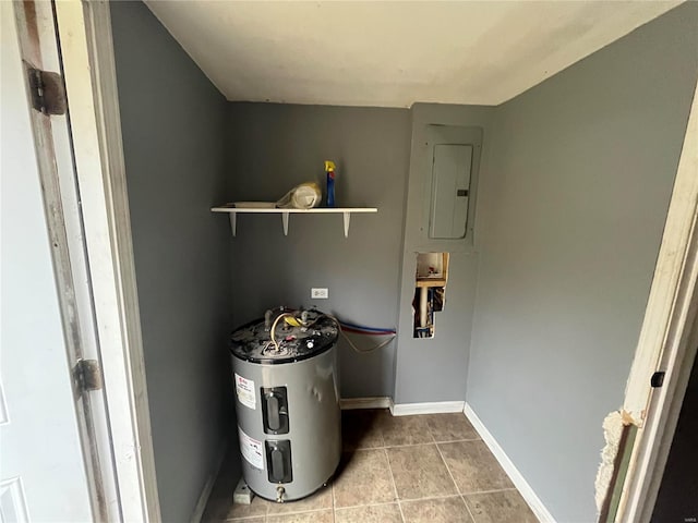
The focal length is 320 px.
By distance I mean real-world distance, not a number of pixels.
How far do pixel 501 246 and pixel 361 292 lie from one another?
98cm

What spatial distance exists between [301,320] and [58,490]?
1.14 m

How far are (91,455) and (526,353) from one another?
1.95m

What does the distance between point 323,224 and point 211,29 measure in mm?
1235

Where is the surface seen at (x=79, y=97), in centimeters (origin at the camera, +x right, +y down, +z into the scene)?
(-70, -43, 83)

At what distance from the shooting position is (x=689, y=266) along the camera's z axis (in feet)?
3.09

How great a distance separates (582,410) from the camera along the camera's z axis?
140 centimetres

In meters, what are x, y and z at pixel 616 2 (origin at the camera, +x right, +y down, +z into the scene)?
(0.85, -0.82, 1.01)

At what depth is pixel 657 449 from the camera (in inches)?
42.4

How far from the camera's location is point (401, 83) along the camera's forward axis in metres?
1.74

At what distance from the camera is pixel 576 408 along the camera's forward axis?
1.43 metres

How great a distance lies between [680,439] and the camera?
52.9 inches

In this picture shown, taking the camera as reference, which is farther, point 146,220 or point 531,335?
point 531,335

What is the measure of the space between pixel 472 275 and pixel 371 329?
0.84 m

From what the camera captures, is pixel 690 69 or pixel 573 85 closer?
pixel 690 69

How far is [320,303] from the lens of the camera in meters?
2.32

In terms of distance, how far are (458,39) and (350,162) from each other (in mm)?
1025

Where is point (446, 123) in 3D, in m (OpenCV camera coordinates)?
(0.64, -0.90, 2.09)

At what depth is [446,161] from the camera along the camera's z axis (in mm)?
2129

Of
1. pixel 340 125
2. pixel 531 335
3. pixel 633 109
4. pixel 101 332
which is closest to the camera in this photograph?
pixel 101 332

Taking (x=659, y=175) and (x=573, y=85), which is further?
(x=573, y=85)

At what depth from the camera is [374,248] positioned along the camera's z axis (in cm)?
230

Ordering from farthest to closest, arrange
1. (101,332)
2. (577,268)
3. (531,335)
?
1. (531,335)
2. (577,268)
3. (101,332)
